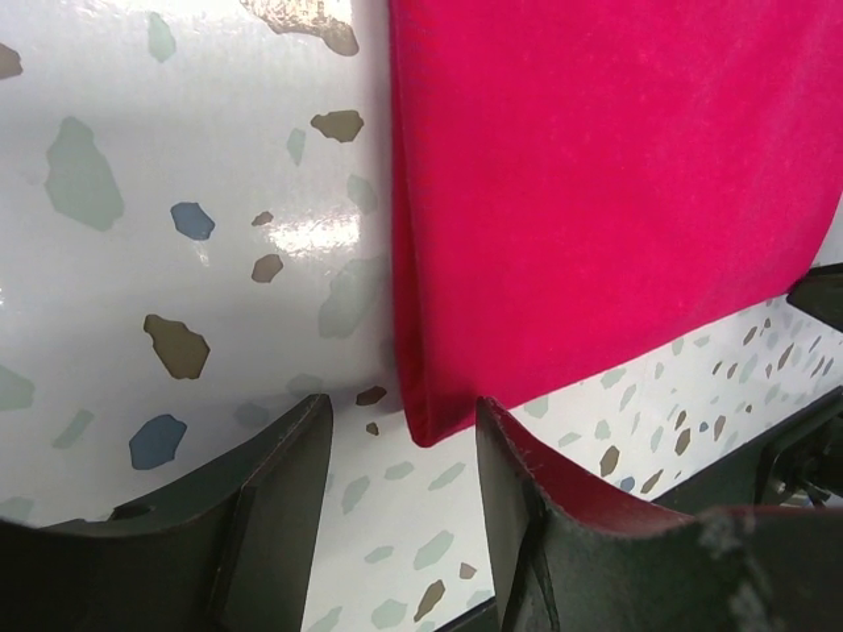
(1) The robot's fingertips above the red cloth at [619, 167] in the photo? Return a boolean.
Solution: false
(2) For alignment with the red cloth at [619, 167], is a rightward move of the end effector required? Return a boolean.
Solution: true
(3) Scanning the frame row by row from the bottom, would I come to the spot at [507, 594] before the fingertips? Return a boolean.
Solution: true
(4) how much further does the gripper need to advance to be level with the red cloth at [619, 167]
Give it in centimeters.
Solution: ~6.9 cm
